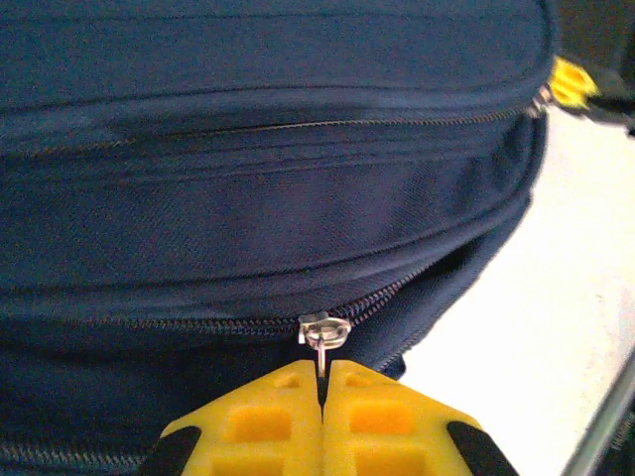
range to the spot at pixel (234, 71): 3.2 inches
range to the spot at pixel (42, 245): 3.5 inches
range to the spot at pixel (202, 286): 3.7 inches
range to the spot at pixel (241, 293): 3.8 inches
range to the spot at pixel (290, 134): 3.8 inches
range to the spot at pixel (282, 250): 4.0 inches
